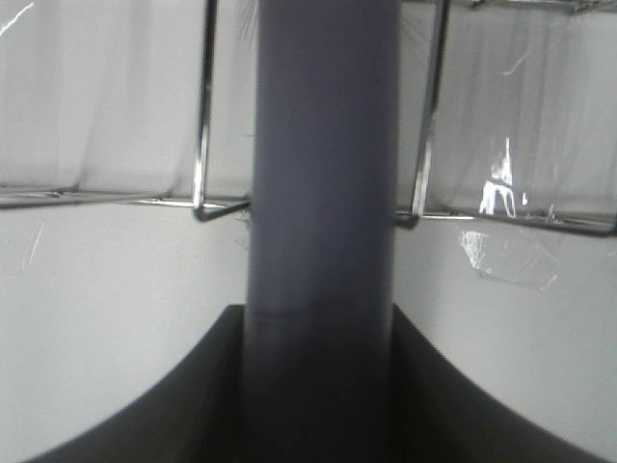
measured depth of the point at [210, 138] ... 0.19 m
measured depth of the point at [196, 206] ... 0.19 m
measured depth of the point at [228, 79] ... 0.19 m
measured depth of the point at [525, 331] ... 0.20 m
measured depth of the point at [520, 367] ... 0.20 m
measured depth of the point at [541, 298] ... 0.20 m
